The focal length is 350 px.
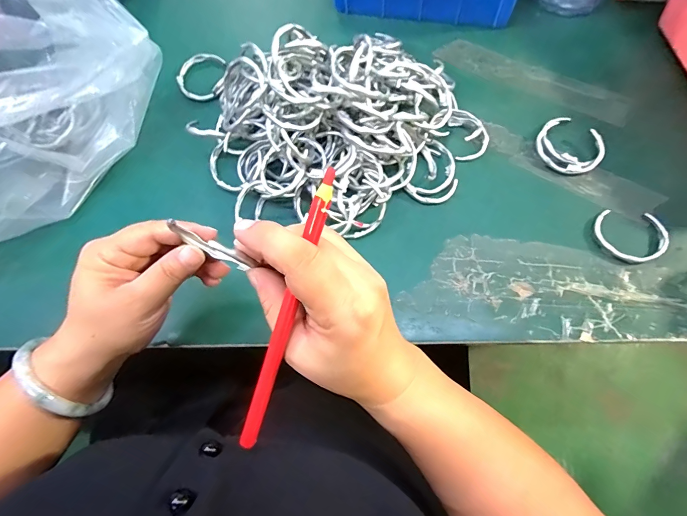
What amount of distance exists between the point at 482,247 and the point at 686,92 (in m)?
0.31

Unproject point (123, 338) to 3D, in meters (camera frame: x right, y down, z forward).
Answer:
(-0.144, 0.053, 0.243)

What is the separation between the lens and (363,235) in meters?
0.34

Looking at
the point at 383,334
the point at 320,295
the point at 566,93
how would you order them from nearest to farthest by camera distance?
the point at 320,295 → the point at 383,334 → the point at 566,93

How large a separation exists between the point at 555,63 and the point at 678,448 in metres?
1.06

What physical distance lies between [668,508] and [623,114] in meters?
1.03

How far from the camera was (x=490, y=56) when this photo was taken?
1.382ft

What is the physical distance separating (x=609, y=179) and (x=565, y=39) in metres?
0.20

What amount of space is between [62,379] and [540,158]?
453mm

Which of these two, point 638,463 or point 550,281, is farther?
point 638,463

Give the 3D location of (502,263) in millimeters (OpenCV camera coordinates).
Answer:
(153, 6, 329)

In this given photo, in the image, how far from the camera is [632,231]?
0.33 meters

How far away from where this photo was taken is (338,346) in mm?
174

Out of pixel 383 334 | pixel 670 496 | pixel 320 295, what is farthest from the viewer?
pixel 670 496

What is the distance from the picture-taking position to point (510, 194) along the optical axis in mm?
353

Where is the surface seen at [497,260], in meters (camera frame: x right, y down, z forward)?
(0.150, 0.003, 0.331)

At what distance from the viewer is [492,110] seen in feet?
1.31

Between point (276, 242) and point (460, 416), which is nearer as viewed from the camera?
point (276, 242)

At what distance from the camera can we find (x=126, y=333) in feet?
0.79

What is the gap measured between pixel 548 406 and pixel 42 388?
3.558 ft

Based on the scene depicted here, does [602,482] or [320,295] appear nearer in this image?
[320,295]

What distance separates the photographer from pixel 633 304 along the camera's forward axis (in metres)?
0.31

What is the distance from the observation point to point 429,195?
1.169ft
